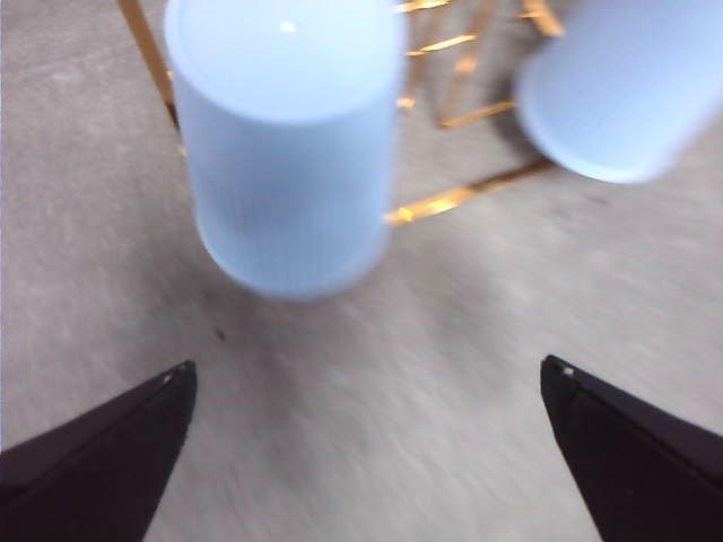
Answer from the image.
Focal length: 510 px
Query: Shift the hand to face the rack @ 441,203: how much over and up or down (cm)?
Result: Translate 3.9 cm right and 0.8 cm up.
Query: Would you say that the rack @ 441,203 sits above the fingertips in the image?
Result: Yes.
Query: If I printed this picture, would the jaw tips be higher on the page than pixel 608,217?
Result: No.
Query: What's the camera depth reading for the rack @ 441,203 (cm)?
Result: It's 28.4 cm away.
